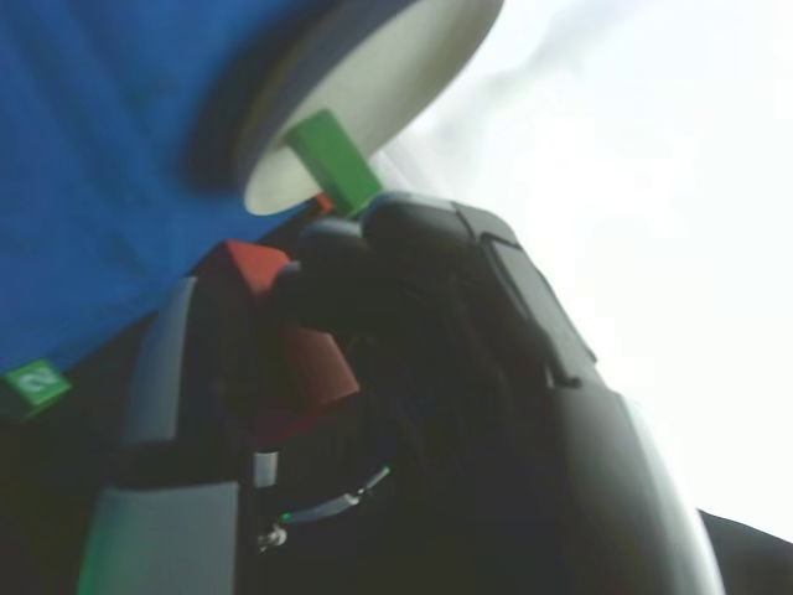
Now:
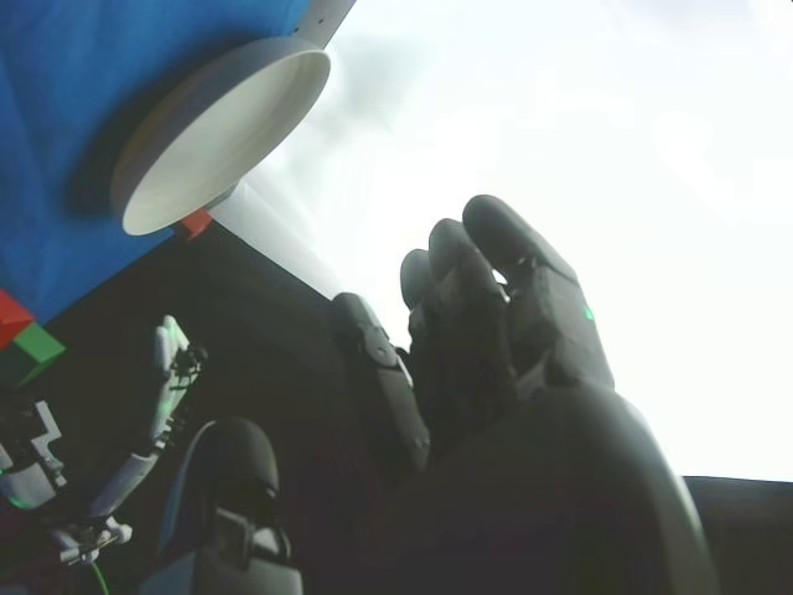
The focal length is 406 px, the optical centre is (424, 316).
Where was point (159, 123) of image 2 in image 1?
[291, 81]
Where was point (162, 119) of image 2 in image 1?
[296, 76]
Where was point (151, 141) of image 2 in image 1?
[280, 107]
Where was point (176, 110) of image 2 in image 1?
[314, 64]
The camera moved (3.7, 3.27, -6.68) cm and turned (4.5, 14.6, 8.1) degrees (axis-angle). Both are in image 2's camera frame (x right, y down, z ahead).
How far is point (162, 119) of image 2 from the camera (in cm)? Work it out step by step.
Match in image 1: (296, 76)
Lens distortion: small
With the camera's turn undone = (296, 76) rotated by (-4.5, -14.6, -8.1) degrees = (143, 118)
Parallax in x = 143 - 162 = -19 px
Pixels from centre = 143 - 424 = -281 px
Depth = (focal length * move right - pixels from centre * move ahead) / parallax = (406 * 3.7 - (-281) * (-6.68)) / (-19) = (1502.2 - 1877.08) / (-19) = -374.88 / (-19) = 19.7 cm
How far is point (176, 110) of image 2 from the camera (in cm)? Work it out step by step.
Match in image 1: (314, 64)
Lens distortion: small
With the camera's turn undone = (314, 64) rotated by (-4.5, -14.6, -8.1) degrees = (164, 106)
Parallax in x = 164 - 176 = -12 px
Pixels from centre = 164 - 424 = -260 px
Depth = (focal length * move right - pixels from centre * move ahead) / parallax = (406 * 3.7 - (-260) * (-6.68)) / (-12) = (1502.2 - 1736.8) / (-12) = -234.6 / (-12) = 19.6 cm
